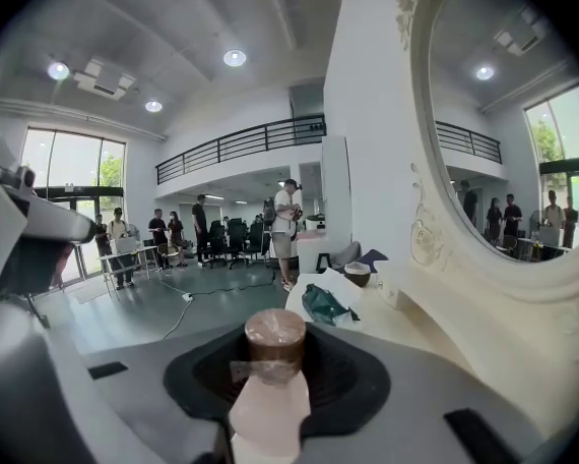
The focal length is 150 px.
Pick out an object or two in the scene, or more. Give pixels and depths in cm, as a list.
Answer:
- container [273, 338]: 7.5 cm

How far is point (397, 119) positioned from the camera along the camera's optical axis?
17.88 inches

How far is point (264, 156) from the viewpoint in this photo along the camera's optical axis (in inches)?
145.64

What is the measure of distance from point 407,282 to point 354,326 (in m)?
0.185

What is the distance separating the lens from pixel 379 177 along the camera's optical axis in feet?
2.428

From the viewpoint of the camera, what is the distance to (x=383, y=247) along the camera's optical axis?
73.2cm

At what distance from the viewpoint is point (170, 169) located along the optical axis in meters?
4.223

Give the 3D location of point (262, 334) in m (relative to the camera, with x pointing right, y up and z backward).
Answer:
(-0.015, -0.059, -0.077)

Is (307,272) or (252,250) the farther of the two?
(252,250)

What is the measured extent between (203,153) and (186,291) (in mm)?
3934

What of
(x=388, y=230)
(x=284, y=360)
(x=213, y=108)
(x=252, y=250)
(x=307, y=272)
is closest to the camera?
(x=284, y=360)

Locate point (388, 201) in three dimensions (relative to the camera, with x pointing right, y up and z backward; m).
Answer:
(0.462, 0.144, -0.651)

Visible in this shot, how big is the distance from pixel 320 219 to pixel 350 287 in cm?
254.1

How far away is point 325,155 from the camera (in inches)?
62.11

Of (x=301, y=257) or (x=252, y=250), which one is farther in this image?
(x=252, y=250)

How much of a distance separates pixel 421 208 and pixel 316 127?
4.121 m

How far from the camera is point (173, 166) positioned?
421.5 cm

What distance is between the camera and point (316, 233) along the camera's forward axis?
7.002ft
